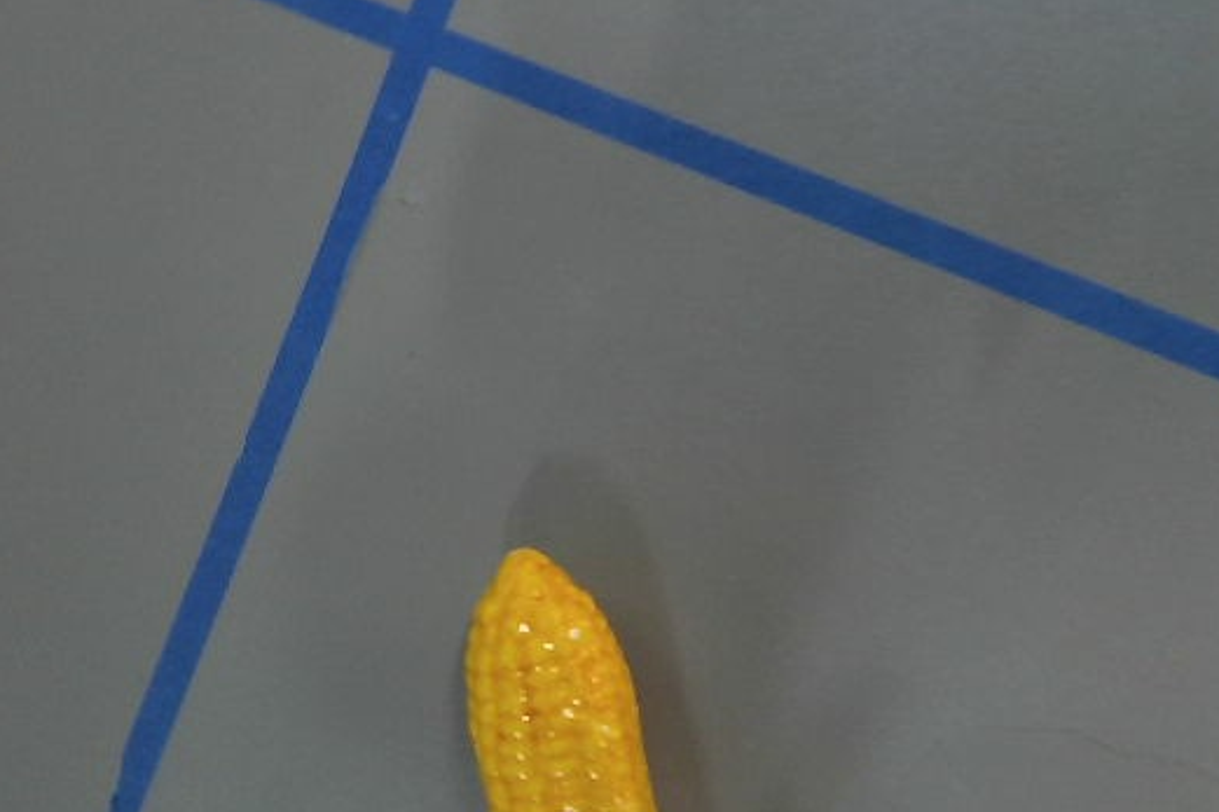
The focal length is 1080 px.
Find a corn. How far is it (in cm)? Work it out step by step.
Position in the image: (555, 728)
Edge pixels: (474, 735), (634, 703)
Span in pixels = sqrt((634 - 474)^2 + (735 - 703)^2) = 163 px
True span: about 3.7 cm
Distance from the camera = focal length * true span / span in pixels = 1080 * 3.7 / 163 = 24.5 cm
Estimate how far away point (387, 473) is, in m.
0.28
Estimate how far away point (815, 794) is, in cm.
27.3
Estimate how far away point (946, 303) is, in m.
0.26
